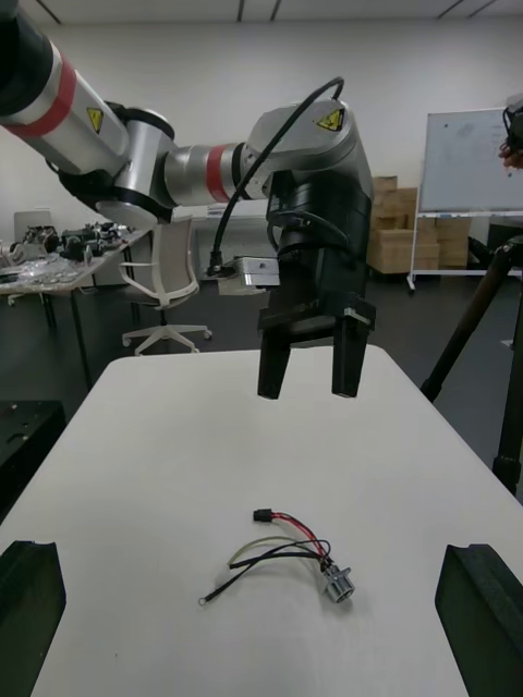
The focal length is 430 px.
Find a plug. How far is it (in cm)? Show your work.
Pixel: (337, 586)
Endpoints: (326, 584), (352, 584)
Apparent size = 352 − 326 = 26 px
Actual size ≈ 2.8 cm
Depth = focal length × actual size ÷ apparent size = 430 × 2.8 ÷ 26 = 46.3 cm
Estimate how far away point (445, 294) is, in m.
4.457
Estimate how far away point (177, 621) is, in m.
0.453
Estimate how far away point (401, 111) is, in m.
4.637
